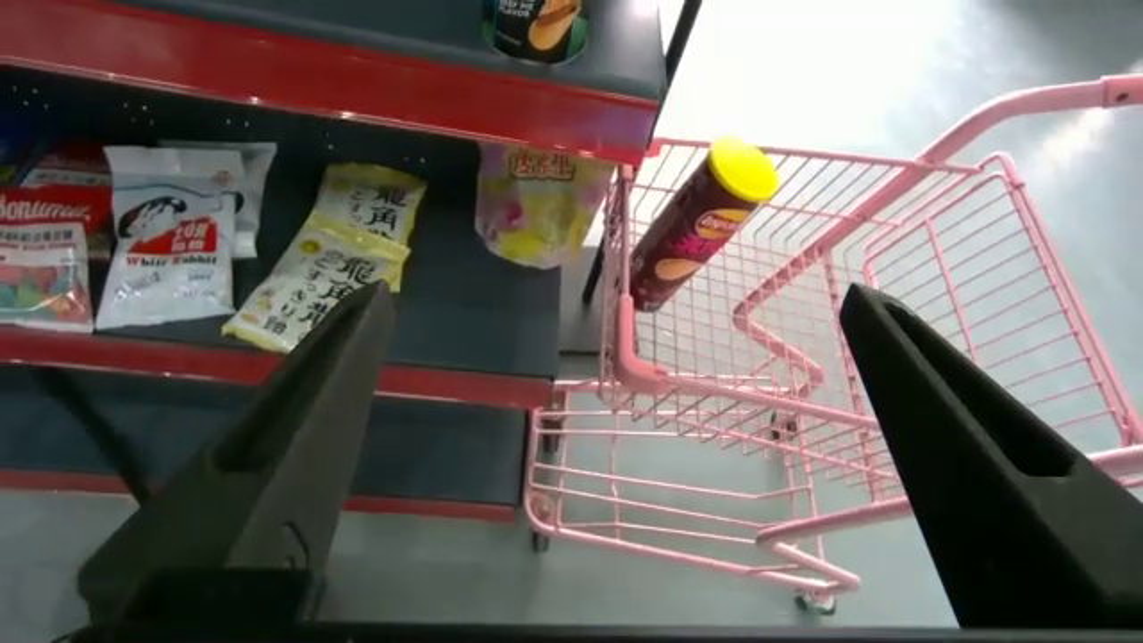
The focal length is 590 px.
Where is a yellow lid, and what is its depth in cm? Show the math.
Location: (743, 170)
Edge pixels: (710, 154), (775, 187)
Size in pixels = sqrt((775 - 710)**2 + (187 - 154)**2) = 73 px
Real size ~ 6.2 cm
Depth = focal length * real size / size in pixels = 590 * 6.2 / 73 = 50.1 cm
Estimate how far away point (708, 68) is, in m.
1.944
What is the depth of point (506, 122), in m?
0.346
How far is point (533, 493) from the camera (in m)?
1.011
